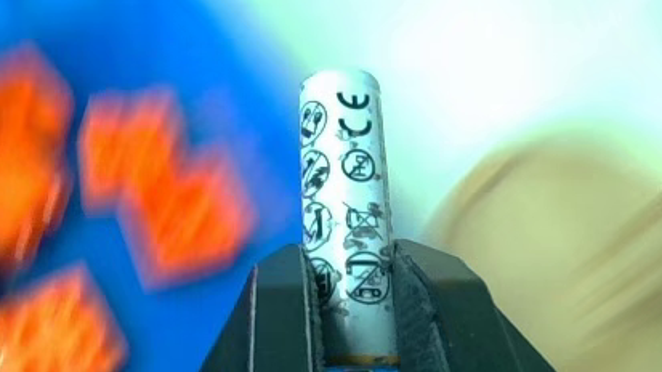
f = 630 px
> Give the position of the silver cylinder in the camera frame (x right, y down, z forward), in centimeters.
(1.5, -0.1, 9.9)
